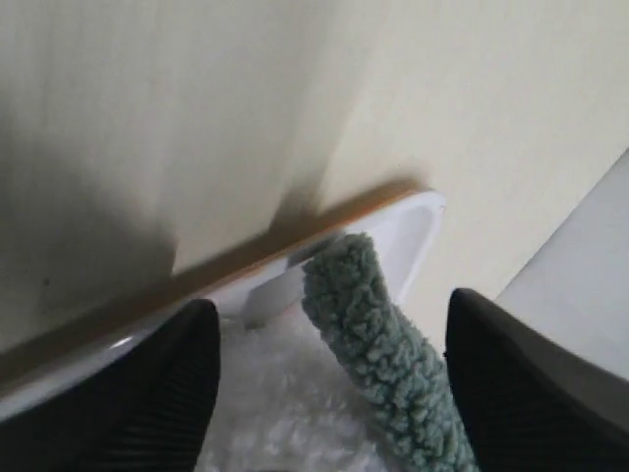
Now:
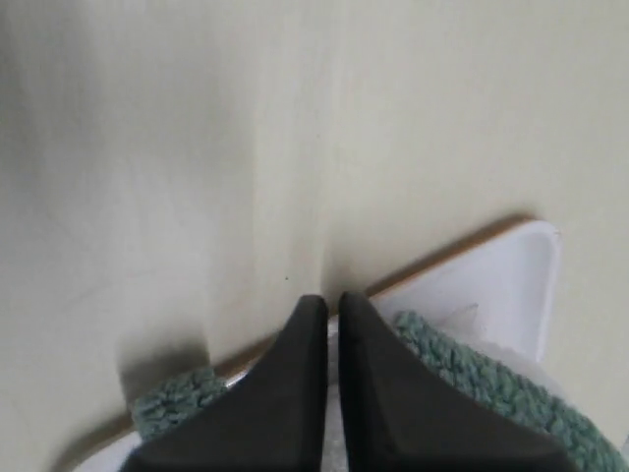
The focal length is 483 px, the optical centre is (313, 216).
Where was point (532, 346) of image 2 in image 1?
hidden
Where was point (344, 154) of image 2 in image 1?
[174, 85]
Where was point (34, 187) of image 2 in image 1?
out of view
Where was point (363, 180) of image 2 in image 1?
[205, 133]
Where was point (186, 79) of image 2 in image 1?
out of view
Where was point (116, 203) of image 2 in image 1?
out of view
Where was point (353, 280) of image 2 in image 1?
[173, 276]
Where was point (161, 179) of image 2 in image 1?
out of view
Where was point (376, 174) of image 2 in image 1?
[230, 126]
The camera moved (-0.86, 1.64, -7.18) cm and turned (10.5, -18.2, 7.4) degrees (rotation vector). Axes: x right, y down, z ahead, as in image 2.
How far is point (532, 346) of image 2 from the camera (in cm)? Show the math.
Match in image 1: hidden, so can't triangulate
Estimated depth: about 31.1 cm
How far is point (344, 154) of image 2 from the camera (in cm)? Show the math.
Match in image 1: (174, 85)
Lens distortion: small
Corrected for the turn = (174, 85) rotated by (-10.5, 18.2, -7.4) degrees = (324, 188)
Parallax in y = 188 - 154 = 34 px
Pixels from centre = 188 - 216 = -28 px
Depth = (focal length * move down - pixels from centre * move ahead) / parallax = (483 * 1.64 - (-28) * (-7.18)) / 34 = (792.12 - 201.04) / 34 = 591.08 / 34 = 17.4 cm
